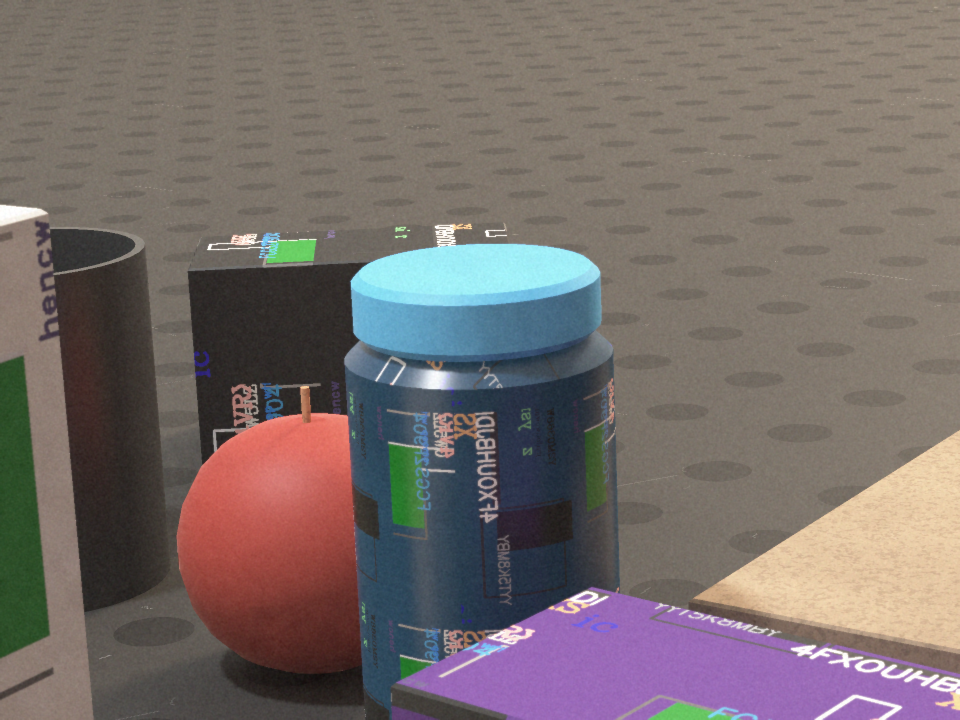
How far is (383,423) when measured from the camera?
517 mm

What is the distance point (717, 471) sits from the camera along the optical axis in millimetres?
842

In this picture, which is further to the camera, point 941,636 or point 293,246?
point 293,246

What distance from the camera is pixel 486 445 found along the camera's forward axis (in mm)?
510

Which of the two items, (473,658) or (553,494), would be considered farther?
(553,494)

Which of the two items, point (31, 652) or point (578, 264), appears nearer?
point (31, 652)

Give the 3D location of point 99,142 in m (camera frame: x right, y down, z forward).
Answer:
(-0.264, -0.151, 1.630)

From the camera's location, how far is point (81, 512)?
2.368ft

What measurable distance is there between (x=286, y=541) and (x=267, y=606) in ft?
0.063

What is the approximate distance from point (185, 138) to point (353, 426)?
112.8 centimetres

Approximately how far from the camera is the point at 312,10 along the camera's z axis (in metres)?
2.409

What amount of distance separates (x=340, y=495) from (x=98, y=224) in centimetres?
73.3

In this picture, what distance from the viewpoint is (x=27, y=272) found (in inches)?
15.27

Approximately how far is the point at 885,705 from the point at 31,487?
16.2 centimetres

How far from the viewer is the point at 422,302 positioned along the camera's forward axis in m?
0.507

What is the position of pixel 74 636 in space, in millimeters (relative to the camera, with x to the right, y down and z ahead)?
(-70, 48, 407)

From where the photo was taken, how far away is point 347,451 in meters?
0.650
